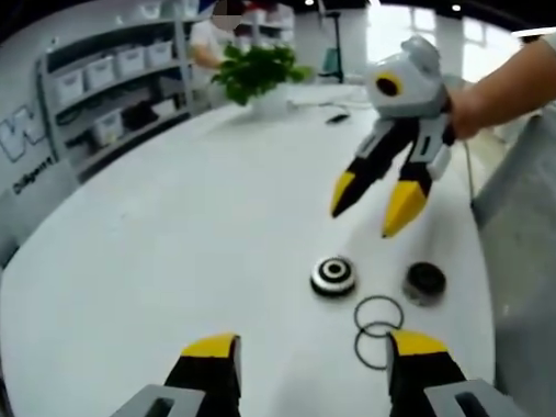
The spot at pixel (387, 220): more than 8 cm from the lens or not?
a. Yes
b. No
a

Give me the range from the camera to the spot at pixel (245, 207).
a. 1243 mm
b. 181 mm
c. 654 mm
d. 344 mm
d

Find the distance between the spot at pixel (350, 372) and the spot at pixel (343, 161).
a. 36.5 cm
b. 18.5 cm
a

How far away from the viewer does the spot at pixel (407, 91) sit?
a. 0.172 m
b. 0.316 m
a

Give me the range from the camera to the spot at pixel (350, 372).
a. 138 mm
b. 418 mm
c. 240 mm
a

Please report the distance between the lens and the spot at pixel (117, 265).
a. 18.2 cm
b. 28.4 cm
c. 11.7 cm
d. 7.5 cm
b

